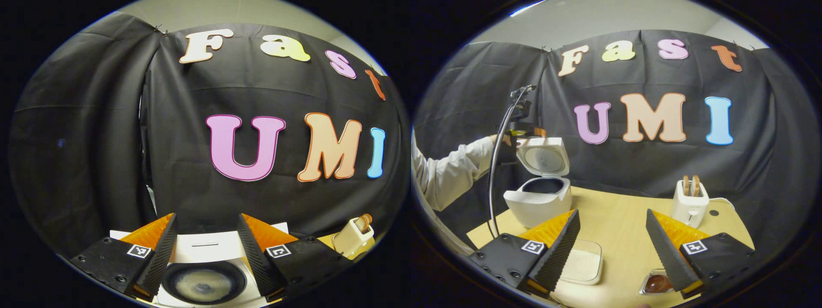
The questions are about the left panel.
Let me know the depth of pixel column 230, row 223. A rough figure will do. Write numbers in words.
Five hundred ninety-seven millimetres.

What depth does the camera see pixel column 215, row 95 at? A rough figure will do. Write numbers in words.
Five hundred nineteen millimetres.

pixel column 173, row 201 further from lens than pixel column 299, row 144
Yes.

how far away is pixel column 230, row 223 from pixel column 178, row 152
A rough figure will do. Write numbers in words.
Four hundred sixty-nine millimetres.

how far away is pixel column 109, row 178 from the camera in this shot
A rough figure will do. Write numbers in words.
Four hundred twenty-four millimetres.

